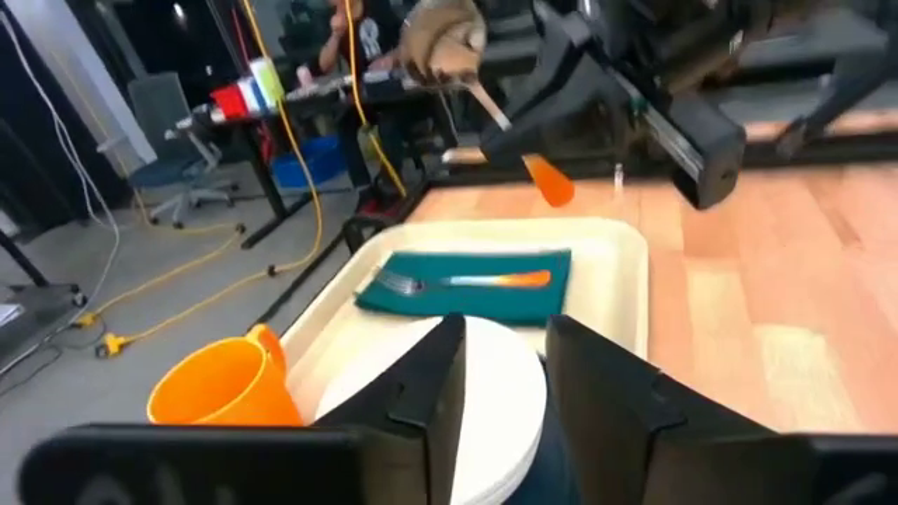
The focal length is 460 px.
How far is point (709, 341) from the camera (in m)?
0.39
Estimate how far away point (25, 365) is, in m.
2.13
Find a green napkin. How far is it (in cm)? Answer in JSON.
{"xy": [512, 306], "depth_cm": 45.6}
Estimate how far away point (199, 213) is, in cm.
346.6
